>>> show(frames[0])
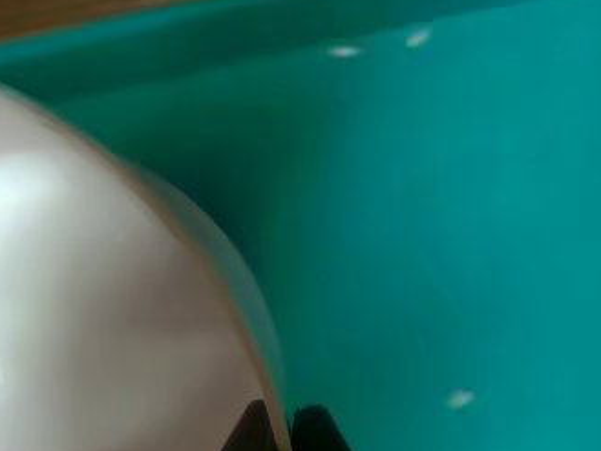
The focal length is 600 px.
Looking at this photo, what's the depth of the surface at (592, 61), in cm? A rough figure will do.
16
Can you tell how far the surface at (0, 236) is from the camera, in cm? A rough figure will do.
14
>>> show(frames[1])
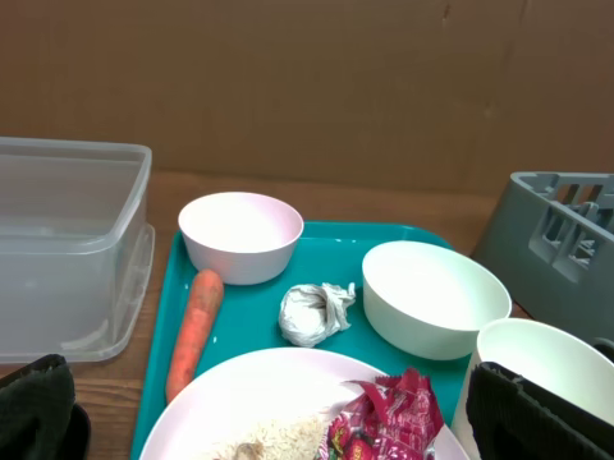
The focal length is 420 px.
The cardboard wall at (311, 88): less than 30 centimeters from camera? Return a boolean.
false
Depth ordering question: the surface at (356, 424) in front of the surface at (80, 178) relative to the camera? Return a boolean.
true
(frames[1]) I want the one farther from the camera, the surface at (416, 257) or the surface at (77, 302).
surface at (416, 257)
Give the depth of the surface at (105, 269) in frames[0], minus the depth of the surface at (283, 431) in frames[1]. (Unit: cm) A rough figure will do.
-11
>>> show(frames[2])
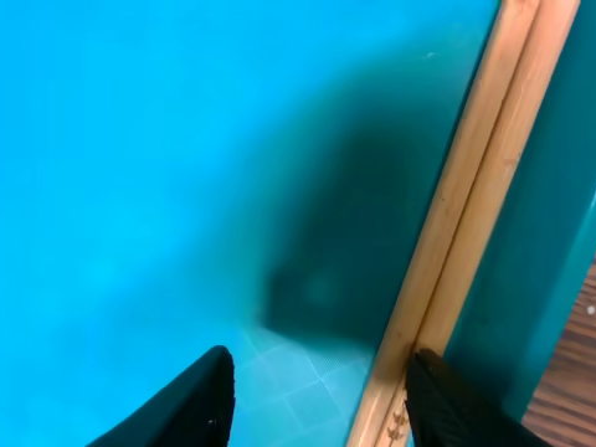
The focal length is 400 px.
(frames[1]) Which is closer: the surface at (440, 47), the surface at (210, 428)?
surface at (210, 428)
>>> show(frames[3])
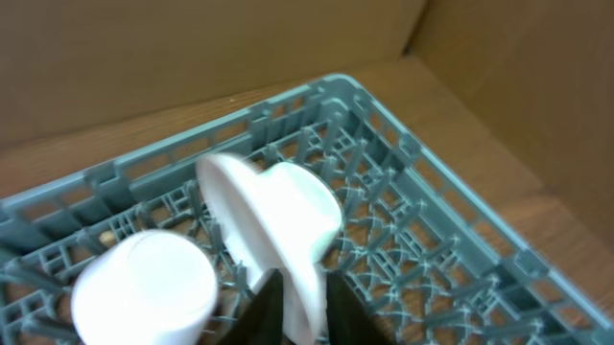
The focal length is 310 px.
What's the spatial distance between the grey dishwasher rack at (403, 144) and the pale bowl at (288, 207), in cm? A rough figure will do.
20
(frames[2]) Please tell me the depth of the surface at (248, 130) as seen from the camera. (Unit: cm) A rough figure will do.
11
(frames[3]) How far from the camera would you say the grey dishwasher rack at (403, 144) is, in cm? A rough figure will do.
42
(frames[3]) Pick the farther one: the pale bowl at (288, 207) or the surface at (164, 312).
pale bowl at (288, 207)
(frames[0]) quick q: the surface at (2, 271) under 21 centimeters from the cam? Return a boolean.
true
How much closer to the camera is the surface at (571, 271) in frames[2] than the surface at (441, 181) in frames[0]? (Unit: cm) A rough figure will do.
8
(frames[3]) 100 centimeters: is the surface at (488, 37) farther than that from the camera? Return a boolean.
false
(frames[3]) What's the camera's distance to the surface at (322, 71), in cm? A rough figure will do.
61
